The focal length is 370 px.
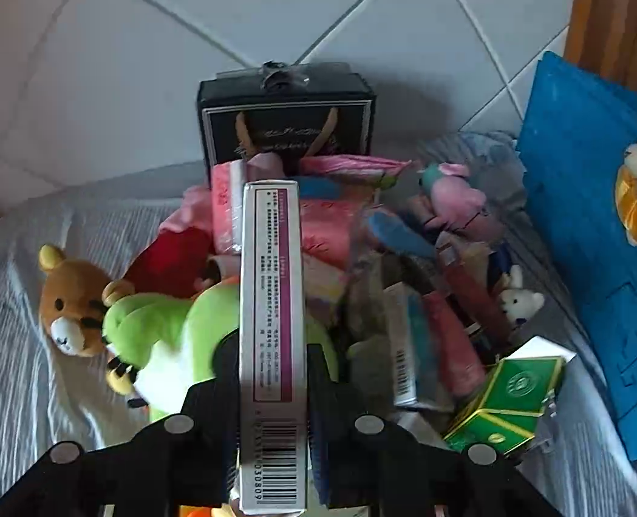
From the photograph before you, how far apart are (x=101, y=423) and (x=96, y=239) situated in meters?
0.318

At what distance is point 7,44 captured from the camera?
1.252 feet

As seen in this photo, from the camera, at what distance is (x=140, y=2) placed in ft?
1.460

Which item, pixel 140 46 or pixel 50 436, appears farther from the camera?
pixel 140 46

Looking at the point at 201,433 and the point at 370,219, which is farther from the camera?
the point at 370,219

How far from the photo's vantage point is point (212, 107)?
493 millimetres

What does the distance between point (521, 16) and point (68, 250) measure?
3.477ft

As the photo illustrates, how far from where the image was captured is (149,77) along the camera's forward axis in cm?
54.5

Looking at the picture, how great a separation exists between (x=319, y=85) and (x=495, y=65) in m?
0.523

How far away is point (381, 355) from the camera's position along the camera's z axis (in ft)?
0.956

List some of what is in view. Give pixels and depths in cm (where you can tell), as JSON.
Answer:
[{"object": "green box", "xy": [508, 401], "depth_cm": 22.2}, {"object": "bear plush", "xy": [71, 304], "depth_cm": 31.6}, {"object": "blue bin", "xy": [636, 310]}, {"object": "long narrow white box", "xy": [271, 310], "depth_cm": 10.9}]

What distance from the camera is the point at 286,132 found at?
1.797 feet

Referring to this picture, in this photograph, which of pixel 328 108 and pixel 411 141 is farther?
pixel 411 141

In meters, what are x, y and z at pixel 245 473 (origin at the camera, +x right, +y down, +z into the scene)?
(-0.019, 0.060, 0.091)

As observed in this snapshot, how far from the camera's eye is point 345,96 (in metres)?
0.516

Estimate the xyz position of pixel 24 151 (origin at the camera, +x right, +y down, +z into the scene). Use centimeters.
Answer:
(-55.0, -20.8, 52.7)

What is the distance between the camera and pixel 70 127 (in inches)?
21.35

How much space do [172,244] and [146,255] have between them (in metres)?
0.035
